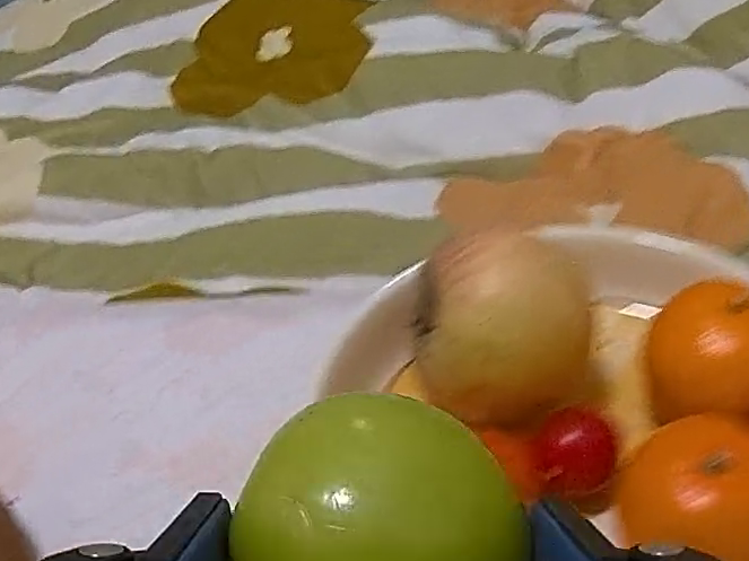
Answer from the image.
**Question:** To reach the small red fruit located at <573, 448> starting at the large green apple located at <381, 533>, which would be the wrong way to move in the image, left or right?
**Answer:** left

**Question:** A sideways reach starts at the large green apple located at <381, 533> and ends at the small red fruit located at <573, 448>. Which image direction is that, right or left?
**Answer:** right

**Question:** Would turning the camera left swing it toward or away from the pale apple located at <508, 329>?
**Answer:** away from

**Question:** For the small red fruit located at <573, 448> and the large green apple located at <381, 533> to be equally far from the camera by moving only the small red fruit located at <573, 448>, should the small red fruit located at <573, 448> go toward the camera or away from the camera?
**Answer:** toward the camera

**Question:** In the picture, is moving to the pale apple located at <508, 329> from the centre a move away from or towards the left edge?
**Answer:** away from

